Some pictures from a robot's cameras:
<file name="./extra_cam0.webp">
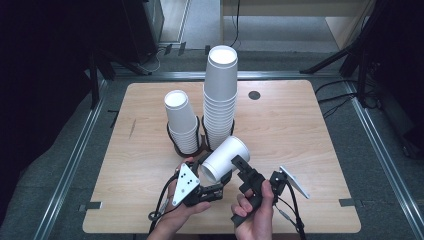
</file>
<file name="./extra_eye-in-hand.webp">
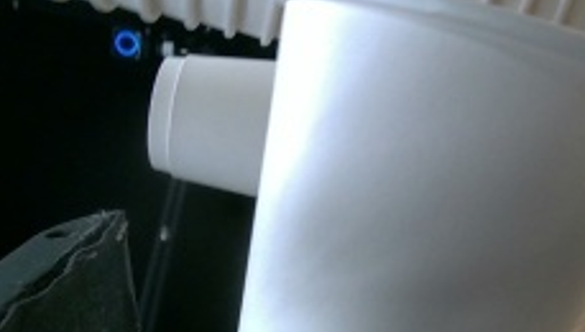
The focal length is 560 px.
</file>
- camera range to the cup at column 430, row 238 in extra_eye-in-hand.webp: 9 centimetres
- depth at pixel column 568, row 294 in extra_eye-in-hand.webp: 9 centimetres
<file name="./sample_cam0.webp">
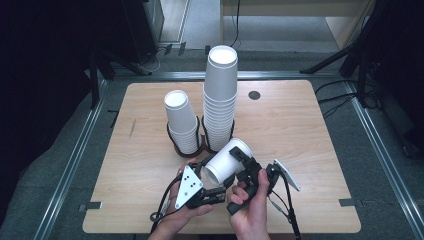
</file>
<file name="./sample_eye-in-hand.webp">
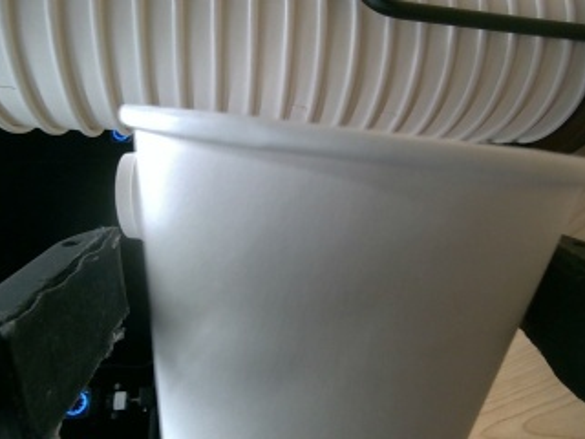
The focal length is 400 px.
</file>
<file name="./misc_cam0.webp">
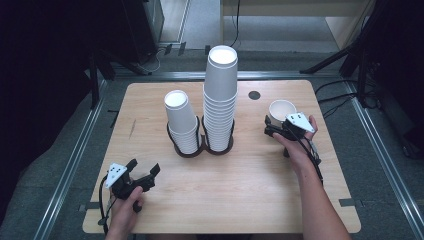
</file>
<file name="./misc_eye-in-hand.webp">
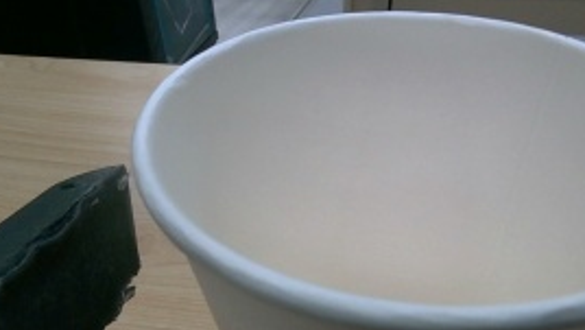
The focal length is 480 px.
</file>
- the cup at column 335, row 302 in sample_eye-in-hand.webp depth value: 5 centimetres
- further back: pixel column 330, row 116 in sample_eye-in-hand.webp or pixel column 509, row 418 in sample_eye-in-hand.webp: pixel column 509, row 418 in sample_eye-in-hand.webp
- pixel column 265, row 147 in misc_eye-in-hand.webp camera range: 11 centimetres
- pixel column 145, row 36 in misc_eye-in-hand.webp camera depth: 148 centimetres
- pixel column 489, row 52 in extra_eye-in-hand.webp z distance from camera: 8 centimetres
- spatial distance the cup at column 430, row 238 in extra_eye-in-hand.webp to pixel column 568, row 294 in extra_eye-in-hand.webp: 3 centimetres
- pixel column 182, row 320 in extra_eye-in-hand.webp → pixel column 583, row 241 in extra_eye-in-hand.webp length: 114 centimetres
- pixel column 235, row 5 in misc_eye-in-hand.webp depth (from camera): 279 centimetres
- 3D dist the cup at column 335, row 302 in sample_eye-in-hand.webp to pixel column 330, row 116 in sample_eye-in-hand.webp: 14 centimetres
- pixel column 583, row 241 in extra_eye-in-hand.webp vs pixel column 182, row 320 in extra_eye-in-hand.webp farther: pixel column 182, row 320 in extra_eye-in-hand.webp
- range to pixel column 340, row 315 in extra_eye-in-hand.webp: 10 centimetres
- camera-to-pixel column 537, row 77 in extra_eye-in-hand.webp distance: 8 centimetres
